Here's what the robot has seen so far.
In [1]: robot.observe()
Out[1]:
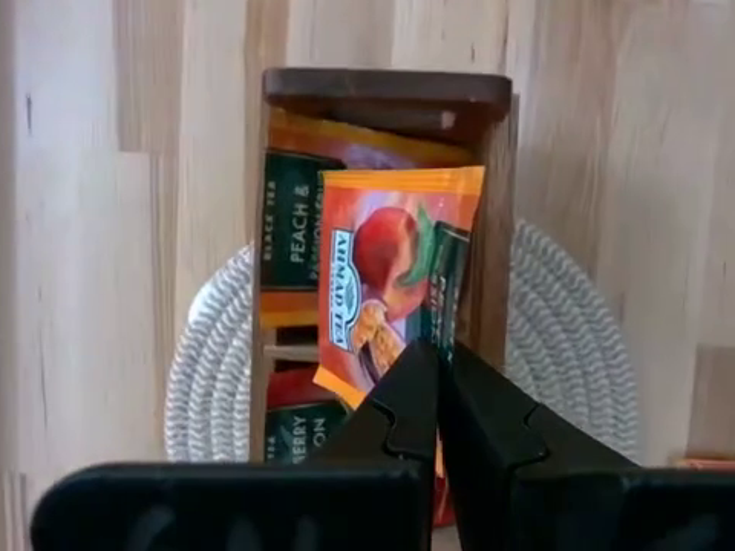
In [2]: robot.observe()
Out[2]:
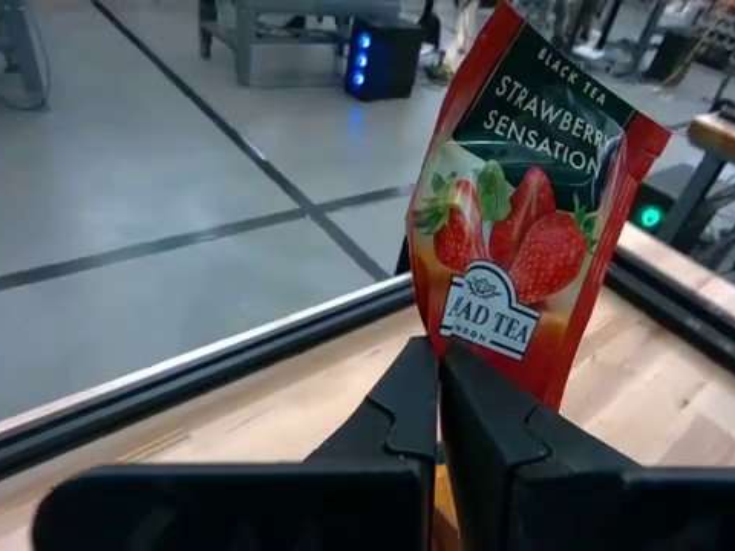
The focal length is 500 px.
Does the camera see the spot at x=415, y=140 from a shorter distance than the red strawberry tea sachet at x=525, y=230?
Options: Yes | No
No
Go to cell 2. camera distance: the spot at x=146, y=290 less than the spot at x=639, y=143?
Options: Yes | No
No
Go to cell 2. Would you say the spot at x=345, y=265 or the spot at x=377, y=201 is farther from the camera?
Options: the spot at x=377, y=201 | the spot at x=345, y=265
the spot at x=377, y=201
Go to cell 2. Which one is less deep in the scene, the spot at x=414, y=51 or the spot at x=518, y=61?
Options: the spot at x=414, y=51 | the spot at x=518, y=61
the spot at x=518, y=61
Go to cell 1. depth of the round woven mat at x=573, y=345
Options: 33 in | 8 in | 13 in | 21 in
8 in
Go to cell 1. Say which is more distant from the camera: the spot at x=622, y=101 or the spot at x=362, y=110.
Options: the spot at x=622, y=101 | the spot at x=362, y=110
the spot at x=622, y=101
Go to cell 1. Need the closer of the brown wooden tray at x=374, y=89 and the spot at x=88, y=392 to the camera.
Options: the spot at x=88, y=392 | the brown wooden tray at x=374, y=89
the brown wooden tray at x=374, y=89
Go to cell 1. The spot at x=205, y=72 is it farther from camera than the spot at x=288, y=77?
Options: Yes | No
Yes
